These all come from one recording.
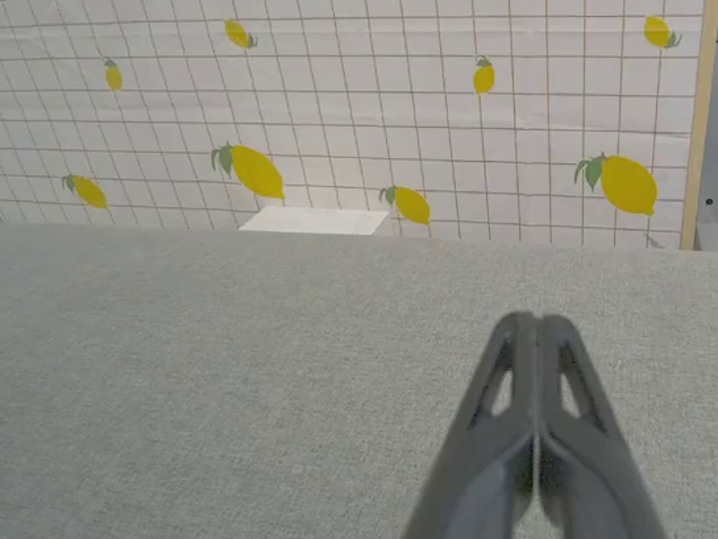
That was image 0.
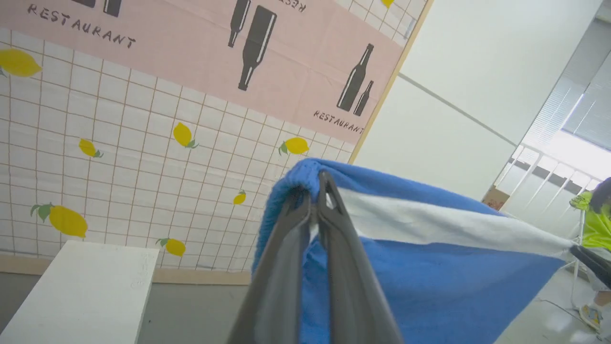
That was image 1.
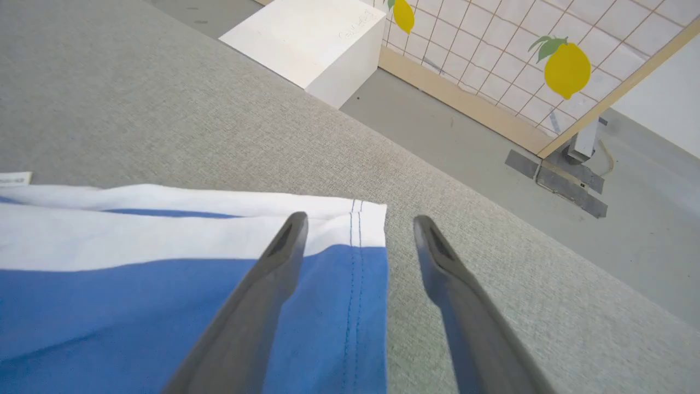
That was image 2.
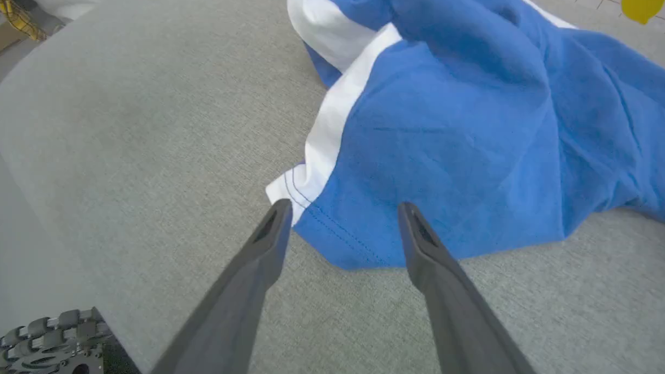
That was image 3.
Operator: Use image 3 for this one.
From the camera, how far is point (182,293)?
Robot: 15.9 cm
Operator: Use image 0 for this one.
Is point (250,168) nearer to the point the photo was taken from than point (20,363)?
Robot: no
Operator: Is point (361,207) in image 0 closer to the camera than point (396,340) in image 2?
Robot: no
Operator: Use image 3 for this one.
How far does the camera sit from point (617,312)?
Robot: 12.2 cm
